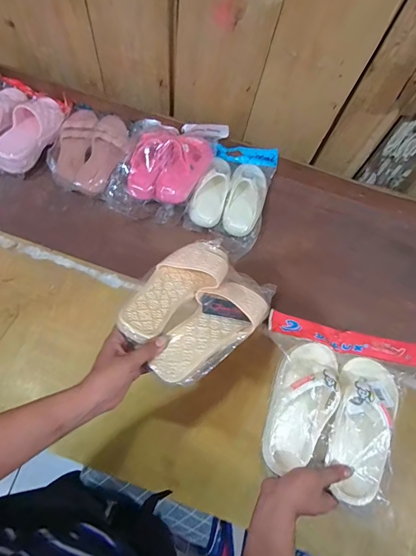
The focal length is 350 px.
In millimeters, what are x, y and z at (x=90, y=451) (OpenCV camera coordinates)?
(-237, 348, 677)

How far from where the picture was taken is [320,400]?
1.745 ft

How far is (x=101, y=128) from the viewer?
2.825 ft

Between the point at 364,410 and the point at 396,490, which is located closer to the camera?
the point at 364,410

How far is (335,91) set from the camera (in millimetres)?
793

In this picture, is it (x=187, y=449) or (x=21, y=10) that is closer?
(x=187, y=449)

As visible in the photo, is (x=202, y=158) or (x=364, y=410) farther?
(x=202, y=158)

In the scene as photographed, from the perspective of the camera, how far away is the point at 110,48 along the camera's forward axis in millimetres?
848

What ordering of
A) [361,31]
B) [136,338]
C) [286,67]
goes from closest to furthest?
[136,338], [361,31], [286,67]

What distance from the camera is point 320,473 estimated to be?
49.7cm

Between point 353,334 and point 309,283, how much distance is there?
0.28 m

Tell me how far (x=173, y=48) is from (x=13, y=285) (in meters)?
0.64

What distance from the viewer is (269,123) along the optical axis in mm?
921

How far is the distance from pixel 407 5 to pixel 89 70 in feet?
2.29

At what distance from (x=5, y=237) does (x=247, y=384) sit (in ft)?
2.09

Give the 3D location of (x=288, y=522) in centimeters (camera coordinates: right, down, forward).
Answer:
(10.0, 30.9, 44.1)

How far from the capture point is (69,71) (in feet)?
2.96

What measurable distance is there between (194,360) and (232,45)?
66.5 cm

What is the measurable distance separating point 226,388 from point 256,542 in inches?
12.42

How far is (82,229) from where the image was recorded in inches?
34.21

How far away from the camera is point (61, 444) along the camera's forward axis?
67.5 centimetres

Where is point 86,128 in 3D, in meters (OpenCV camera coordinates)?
(-0.311, -0.378, 0.880)

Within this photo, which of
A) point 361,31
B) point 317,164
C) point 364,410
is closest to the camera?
point 364,410
